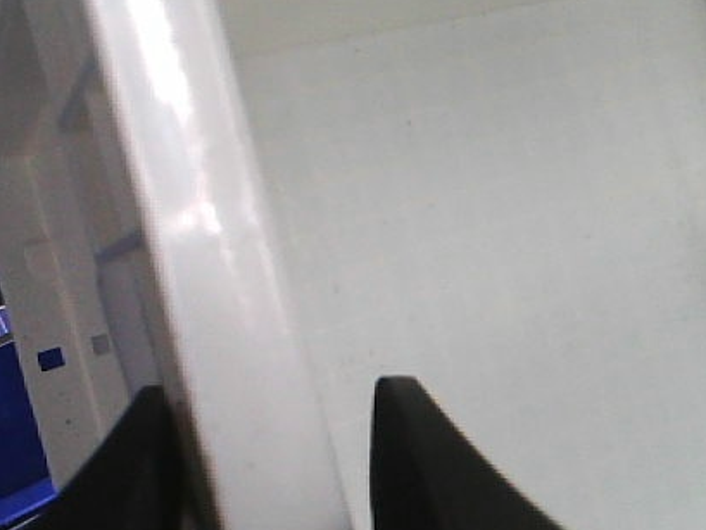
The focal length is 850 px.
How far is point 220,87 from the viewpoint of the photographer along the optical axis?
99 millimetres

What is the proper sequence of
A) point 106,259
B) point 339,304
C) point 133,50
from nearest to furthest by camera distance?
point 133,50
point 106,259
point 339,304

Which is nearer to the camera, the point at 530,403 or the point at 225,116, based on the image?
the point at 225,116

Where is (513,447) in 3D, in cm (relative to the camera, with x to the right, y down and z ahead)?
(6.5, 7.4, 35.7)

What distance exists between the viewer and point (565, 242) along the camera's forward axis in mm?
386

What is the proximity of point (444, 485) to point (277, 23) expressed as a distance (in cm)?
22.9

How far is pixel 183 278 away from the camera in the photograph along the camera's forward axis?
98 mm

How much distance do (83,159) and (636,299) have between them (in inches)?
12.91

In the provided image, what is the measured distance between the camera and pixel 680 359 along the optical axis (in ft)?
1.357

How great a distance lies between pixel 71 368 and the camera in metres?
0.241

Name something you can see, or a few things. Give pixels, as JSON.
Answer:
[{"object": "blue crate", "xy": [9, 447]}]

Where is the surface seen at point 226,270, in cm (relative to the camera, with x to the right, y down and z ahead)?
(-1.5, 0.1, 9.9)

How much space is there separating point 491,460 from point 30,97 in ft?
0.752

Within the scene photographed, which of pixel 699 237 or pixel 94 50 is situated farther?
pixel 699 237

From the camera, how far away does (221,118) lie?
9.9 centimetres

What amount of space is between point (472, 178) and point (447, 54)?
5.4 cm

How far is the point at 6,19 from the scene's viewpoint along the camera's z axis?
0.172m

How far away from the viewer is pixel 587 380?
0.384m
